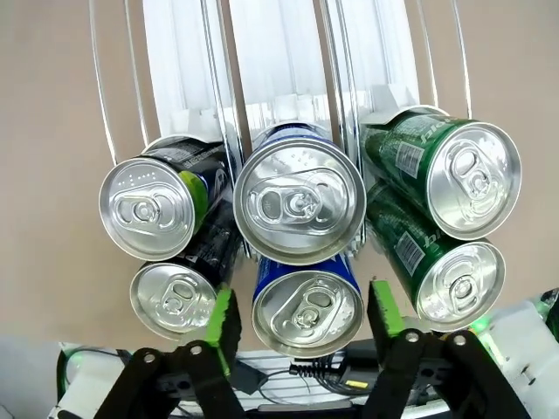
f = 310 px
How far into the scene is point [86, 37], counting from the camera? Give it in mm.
About 213 mm.
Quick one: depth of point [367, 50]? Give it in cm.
Around 21.7 cm.
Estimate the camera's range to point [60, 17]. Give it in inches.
Its depth is about 7.9 in.
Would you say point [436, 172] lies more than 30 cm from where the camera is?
No
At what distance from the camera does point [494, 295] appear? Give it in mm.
Around 138 mm.
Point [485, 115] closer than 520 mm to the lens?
Yes
